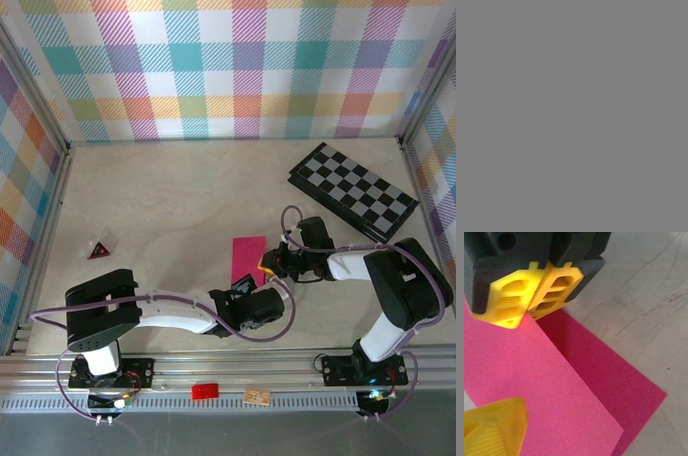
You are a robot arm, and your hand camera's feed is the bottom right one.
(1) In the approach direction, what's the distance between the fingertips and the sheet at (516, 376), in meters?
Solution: 0.040
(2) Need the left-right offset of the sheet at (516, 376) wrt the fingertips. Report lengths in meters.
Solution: 0.057 left
